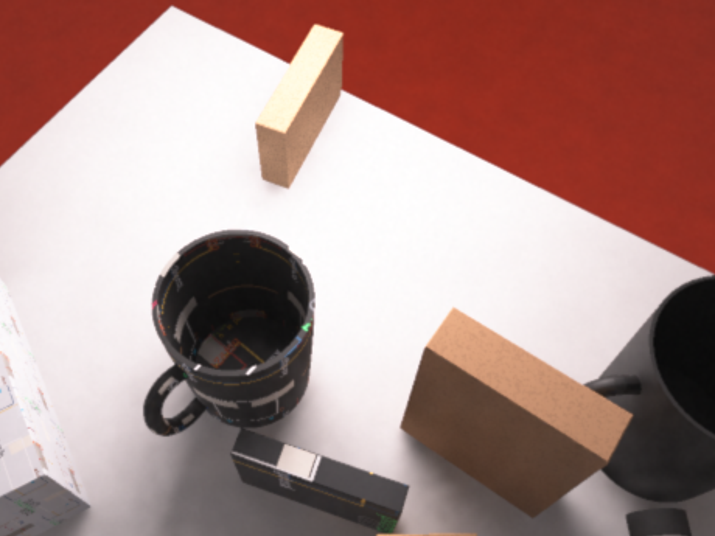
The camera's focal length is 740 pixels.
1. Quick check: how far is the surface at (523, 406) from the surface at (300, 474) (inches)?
4.7
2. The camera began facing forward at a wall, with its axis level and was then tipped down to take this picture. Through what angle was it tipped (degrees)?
61
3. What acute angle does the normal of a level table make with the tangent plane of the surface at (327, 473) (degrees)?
90
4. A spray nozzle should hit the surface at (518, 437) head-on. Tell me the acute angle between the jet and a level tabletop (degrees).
0
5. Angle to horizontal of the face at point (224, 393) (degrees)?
88
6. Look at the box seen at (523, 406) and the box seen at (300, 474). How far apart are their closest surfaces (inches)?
1.6
